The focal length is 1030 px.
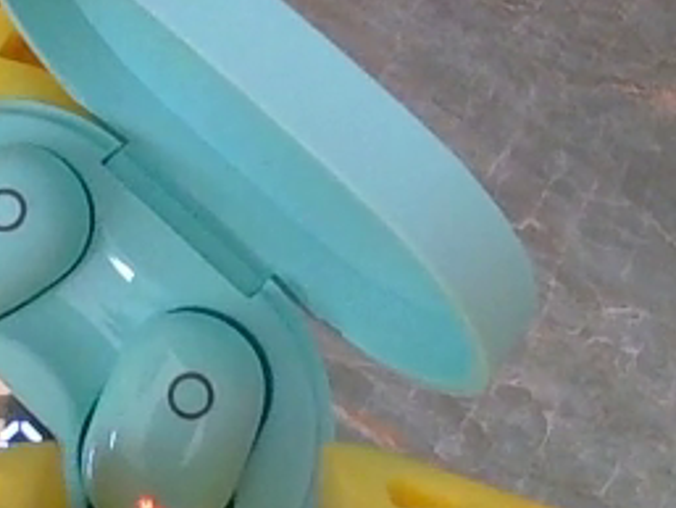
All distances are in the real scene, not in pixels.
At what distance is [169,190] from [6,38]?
0.024m

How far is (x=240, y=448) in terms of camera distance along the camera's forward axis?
0.331 ft

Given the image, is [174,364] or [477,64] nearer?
[174,364]

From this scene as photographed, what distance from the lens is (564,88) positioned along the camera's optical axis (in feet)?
1.364

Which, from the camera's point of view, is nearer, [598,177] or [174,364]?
[174,364]

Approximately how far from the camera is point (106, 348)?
0.104 meters

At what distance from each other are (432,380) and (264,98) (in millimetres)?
35

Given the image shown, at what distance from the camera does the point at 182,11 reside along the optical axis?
0.076 m

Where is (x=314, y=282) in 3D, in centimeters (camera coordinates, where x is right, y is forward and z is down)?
(-0.3, 11.0, 0.3)

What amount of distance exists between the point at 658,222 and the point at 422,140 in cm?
33.9

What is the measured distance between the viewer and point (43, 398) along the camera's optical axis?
0.099m

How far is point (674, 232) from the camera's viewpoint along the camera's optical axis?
0.397 m

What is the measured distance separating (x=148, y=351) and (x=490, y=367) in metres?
0.034

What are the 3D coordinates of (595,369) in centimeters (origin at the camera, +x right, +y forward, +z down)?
(8.9, 38.8, 3.9)

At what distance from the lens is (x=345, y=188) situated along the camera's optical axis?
7.6cm

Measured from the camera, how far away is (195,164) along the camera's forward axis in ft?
0.360

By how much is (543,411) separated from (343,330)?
0.288m

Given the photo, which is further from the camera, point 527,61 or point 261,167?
point 527,61

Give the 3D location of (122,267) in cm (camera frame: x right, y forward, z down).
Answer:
(-2.2, 10.5, 0.1)

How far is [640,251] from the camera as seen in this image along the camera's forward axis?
0.396 m
